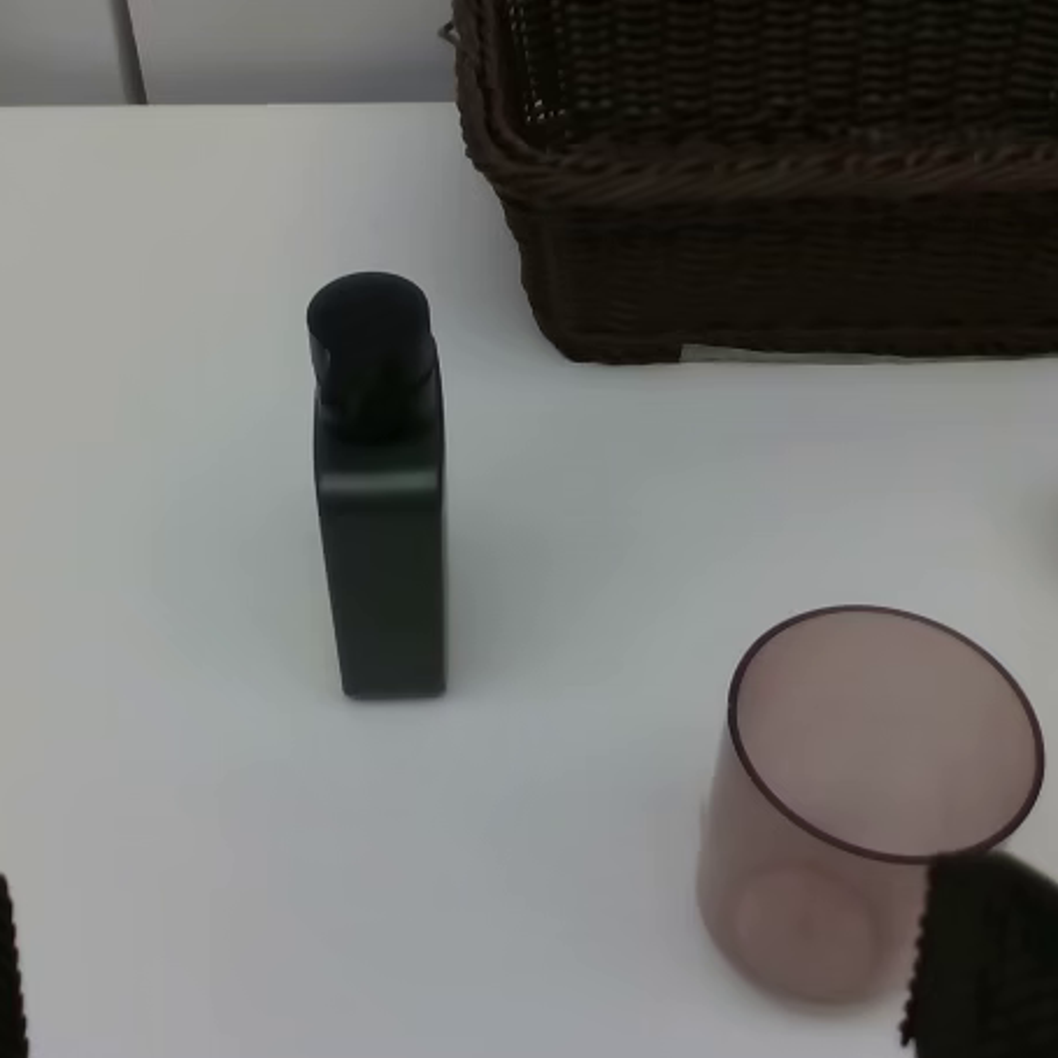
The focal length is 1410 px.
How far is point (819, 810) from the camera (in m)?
0.37
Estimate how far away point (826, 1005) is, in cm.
36.9
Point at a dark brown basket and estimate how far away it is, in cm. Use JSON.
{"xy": [898, 175], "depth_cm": 44.1}
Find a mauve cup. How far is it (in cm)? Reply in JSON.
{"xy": [884, 740], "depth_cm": 35.0}
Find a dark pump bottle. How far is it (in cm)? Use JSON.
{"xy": [377, 412], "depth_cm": 34.8}
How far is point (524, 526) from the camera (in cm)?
48.3
